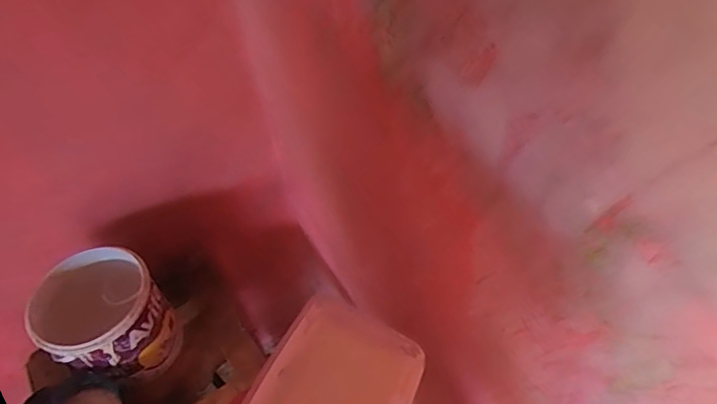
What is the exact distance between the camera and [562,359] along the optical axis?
407mm

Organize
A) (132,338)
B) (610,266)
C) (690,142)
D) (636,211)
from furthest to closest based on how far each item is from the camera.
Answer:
(132,338), (610,266), (636,211), (690,142)

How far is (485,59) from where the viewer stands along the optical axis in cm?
32.2

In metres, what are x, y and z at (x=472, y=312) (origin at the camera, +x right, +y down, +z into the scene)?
(0.122, 0.118, 0.533)

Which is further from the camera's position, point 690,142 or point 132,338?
point 132,338

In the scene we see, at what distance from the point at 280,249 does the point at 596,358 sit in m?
0.830

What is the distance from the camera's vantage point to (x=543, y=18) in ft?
0.874

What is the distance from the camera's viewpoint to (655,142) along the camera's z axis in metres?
0.241

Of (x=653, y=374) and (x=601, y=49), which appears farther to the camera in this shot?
(x=653, y=374)

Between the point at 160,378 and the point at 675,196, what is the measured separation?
2.821 ft

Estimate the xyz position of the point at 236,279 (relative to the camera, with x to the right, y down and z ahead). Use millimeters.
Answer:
(-279, 178, 1142)

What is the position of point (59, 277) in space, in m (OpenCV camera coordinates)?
(-0.502, 0.127, 0.837)

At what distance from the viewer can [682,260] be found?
0.257 metres

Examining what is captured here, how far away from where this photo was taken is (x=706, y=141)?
218mm

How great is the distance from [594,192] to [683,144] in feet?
0.209

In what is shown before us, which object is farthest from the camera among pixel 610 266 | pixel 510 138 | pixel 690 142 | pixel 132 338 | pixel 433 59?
pixel 132 338

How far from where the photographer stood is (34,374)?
92.0 cm

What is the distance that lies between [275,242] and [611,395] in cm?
82.8

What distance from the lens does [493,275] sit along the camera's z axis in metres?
0.450

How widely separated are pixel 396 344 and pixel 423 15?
0.947ft

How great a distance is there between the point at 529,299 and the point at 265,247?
777mm

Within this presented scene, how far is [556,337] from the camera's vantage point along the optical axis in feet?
1.309

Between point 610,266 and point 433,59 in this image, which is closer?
point 610,266
